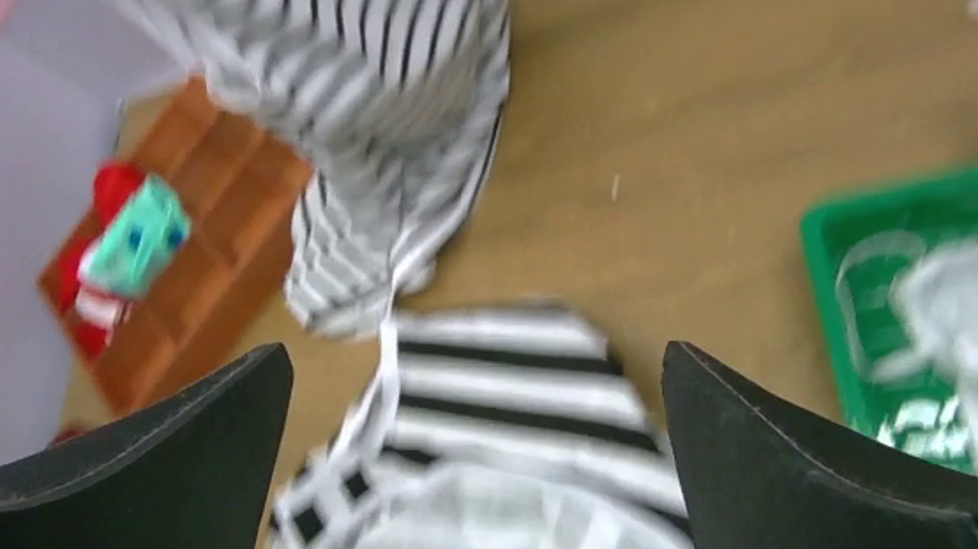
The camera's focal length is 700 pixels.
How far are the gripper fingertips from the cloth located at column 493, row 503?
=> around 30.9 centimeters
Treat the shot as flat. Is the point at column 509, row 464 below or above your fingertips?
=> below
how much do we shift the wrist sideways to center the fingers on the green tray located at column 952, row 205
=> right: 26.1 centimeters
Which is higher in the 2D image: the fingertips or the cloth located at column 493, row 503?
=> the fingertips
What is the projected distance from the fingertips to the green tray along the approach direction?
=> around 19.3 centimeters
